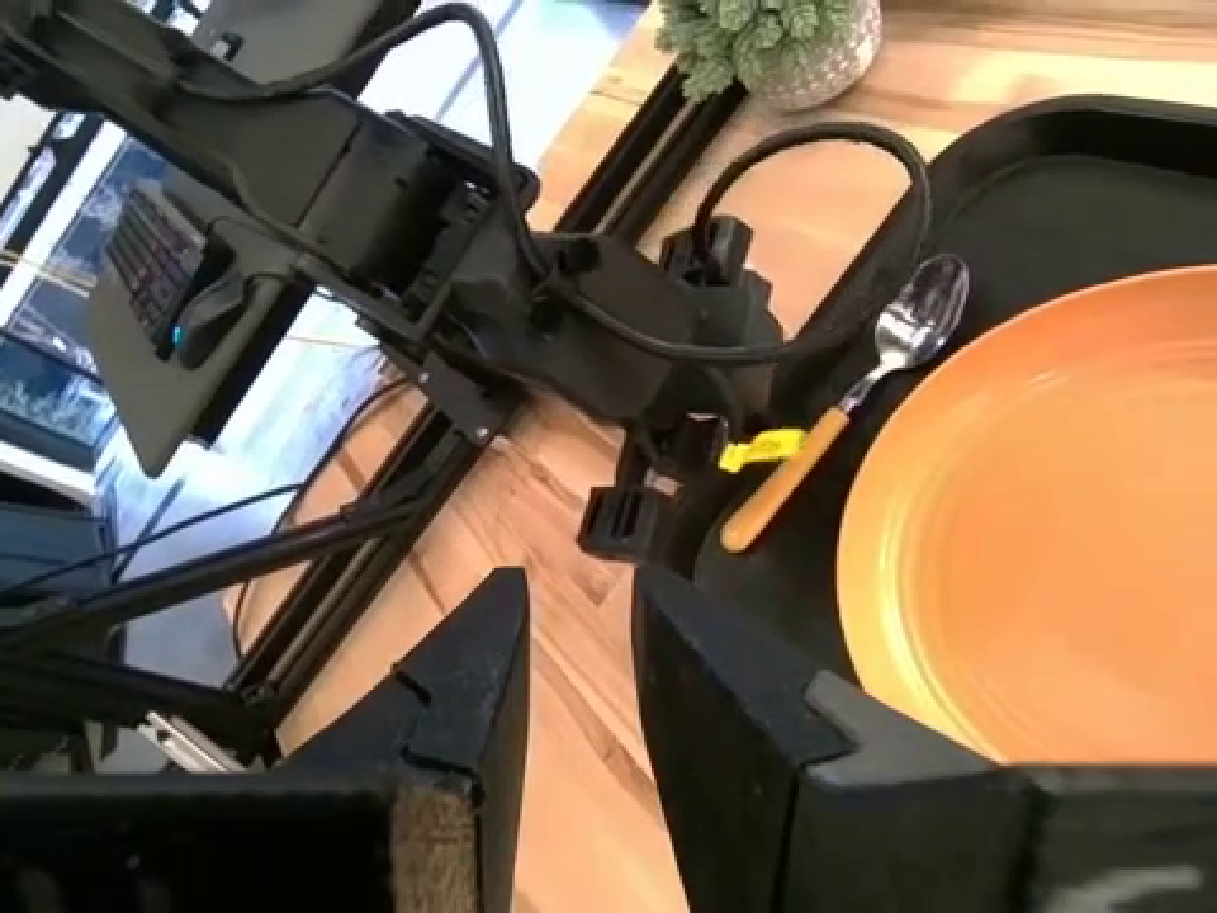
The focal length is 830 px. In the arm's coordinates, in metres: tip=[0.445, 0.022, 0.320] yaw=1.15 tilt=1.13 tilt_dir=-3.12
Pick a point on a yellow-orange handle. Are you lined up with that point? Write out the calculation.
Yellow-orange handle: at (751, 518)
Going straight down, the gripper lands at: (1115, 865)
Offset right in the image ≈ -0.110 m
Offset up in the image ≈ 0.185 m
Image right, in the arm's axes = (cos(yaw), sin(yaw)) = (cos(1.15), sin(1.15)) = (0.408, 0.913)
Image up, in the arm's axes = (-sin(yaw), cos(yaw)) = (-0.913, 0.408)
Move = offset right * image right + offset up * image up = -0.110 * (0.408, 0.913) + 0.185 * (-0.913, 0.408) = (-0.214, -0.025) m
New position = tip + move = (0.445, 0.022) + (-0.214, -0.025) = (0.231, -0.003) m
Length of the move = sqrt((-0.214)^2 + (-0.025)^2) = 0.215 m
Lined up (within 0.02 m)? 0.215 >= 0.02, so no
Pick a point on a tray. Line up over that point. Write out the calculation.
Tray: at (1099, 188)
Going straight down, the gripper lands at: (1115, 865)
Offset right in the image ≈ 0.102 m
Offset up in the image ≈ 0.302 m
Image right, in the arm's axes = (cos(yaw), sin(yaw)) = (cos(1.15), sin(1.15)) = (0.408, 0.913)
Image up, in the arm's axes = (-sin(yaw), cos(yaw)) = (-0.913, 0.408)
Move = offset right * image right + offset up * image up = 0.102 * (0.408, 0.913) + 0.302 * (-0.913, 0.408) = (-0.234, 0.216) m
New position = tip + move = (0.445, 0.022) + (-0.234, 0.216) = (0.211, 0.238) m
Length of the move = sqrt((-0.234)^2 + 0.216^2) = 0.318 m
Already lined up (within 0.02 m)? 0.318 >= 0.02, so no
